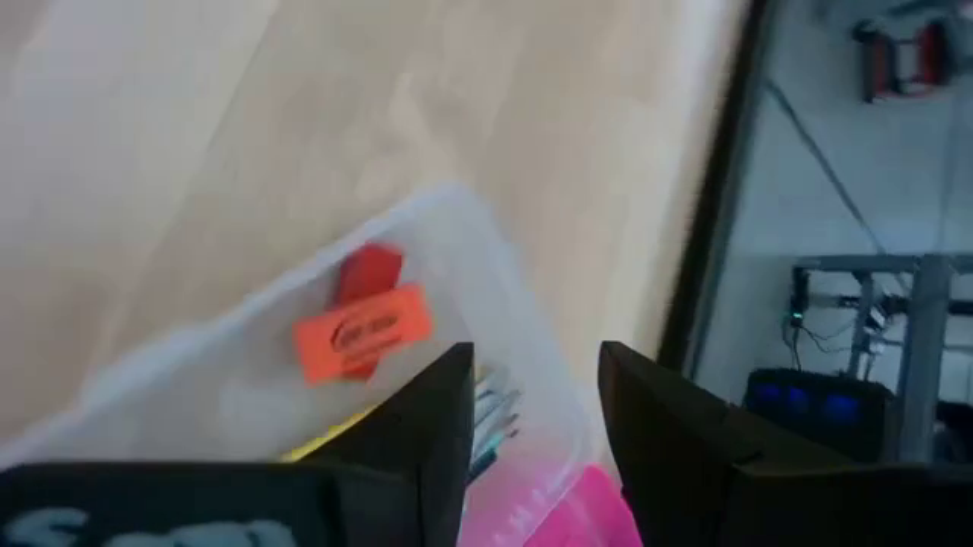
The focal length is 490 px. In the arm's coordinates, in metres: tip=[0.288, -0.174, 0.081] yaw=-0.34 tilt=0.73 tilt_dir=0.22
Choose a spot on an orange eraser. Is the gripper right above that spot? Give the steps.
Orange eraser: at (342, 339)
Spot straight below the gripper: (385, 329)
Offset right in the picture ≈ -0.015 m
Offset up in the picture ≈ -0.002 m
Picture right, in the arm's axes = (cos(yaw), sin(yaw)) = (cos(-0.34), sin(-0.34)) = (0.943, -0.333)
Picture up, in the arm's axes = (-sin(yaw), cos(yaw)) = (0.333, 0.943)
Move = offset right × picture right + offset up × picture up = -0.015 × (0.943, -0.333) + (-0.002) × (0.333, 0.943) = (-0.015, 0.003) m
New position = tip + move = (0.288, -0.174) + (-0.015, 0.003) = (0.273, -0.171) m
Length of the move = √((-0.015)² + 0.003²) = 0.015 m
Lined up (within 0.02 m)? 0.015 < 0.02, so yes
